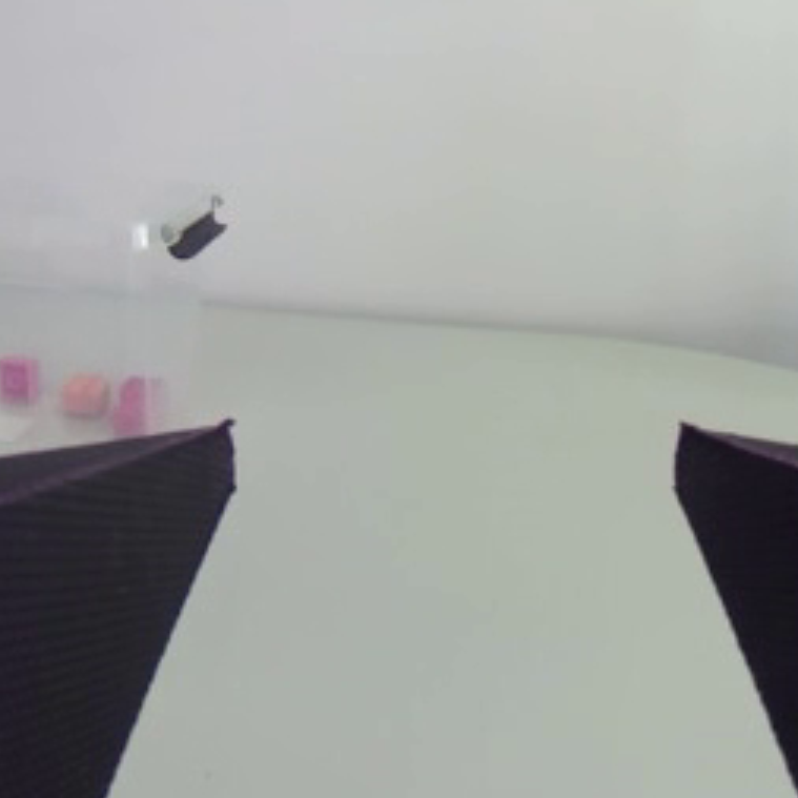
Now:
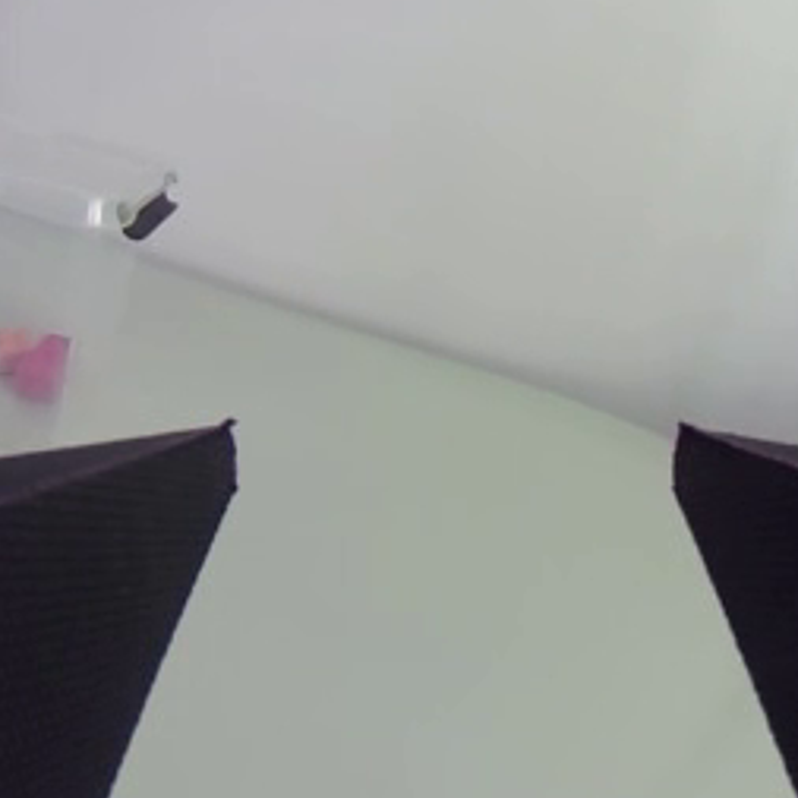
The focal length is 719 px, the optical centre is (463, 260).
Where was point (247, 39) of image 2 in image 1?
[260, 63]
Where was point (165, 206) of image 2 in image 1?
[213, 227]
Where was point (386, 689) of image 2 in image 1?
[537, 651]
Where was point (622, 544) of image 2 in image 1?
hidden
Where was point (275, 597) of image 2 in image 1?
[408, 585]
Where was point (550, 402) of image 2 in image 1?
[637, 348]
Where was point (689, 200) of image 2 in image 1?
[726, 120]
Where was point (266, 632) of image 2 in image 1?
[405, 620]
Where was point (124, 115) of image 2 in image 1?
[157, 165]
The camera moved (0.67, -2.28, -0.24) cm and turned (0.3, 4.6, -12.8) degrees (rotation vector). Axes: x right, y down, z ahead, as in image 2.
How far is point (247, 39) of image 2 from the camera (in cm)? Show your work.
In image 1: (260, 63)
Lens distortion: too large to triangulate
Depth ≈ 75.1 cm
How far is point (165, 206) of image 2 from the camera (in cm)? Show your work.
In image 1: (213, 227)
Lens distortion: too large to triangulate
Depth ≈ 42.3 cm
